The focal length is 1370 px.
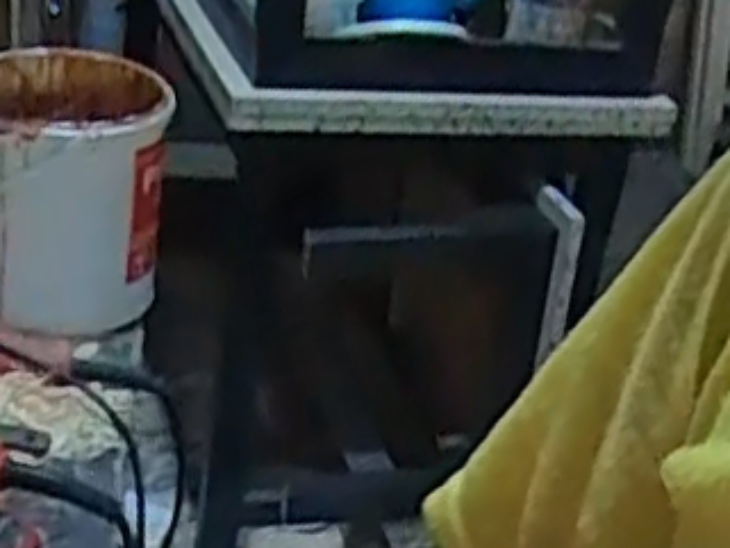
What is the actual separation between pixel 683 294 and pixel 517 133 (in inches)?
53.43

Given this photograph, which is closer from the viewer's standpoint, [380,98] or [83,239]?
[83,239]

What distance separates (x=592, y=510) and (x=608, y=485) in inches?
0.41

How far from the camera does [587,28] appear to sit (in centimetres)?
169.7

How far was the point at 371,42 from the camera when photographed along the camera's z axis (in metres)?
1.628

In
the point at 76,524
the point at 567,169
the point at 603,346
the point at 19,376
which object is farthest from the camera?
the point at 567,169

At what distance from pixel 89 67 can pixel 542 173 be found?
0.747 m

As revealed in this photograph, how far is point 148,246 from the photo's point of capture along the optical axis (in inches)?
43.43

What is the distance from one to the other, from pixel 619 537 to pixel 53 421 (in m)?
0.687

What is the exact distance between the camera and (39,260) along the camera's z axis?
1.052 m

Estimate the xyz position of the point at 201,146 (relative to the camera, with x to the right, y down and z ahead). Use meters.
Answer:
(-0.220, -0.172, 1.832)

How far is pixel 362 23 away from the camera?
1.621m

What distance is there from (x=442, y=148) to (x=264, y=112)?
0.774 ft

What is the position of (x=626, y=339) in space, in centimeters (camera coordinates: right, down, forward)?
(7.0, 1.8, 37.6)

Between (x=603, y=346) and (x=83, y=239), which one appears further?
(x=83, y=239)

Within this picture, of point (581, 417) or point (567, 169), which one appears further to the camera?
point (567, 169)

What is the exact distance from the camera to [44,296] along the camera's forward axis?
1076 millimetres

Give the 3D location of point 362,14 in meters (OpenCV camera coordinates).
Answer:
(-0.003, -0.308, 1.632)

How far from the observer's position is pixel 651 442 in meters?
0.352

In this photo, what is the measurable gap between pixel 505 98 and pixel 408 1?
0.167 metres

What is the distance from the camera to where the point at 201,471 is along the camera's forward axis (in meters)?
1.902

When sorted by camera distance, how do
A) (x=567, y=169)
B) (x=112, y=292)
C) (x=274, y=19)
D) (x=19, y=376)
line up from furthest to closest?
(x=567, y=169) → (x=274, y=19) → (x=112, y=292) → (x=19, y=376)

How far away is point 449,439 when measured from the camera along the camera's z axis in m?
2.022
